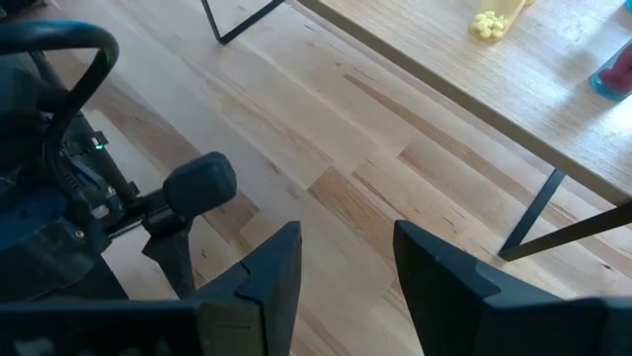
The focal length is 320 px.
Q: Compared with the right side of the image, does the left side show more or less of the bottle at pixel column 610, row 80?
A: Less
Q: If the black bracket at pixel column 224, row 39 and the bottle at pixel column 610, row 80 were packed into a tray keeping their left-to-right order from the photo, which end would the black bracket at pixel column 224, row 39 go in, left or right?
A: Left
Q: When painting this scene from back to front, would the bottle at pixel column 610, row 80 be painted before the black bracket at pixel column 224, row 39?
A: No
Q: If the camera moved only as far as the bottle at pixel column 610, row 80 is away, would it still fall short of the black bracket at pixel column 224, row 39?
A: Yes
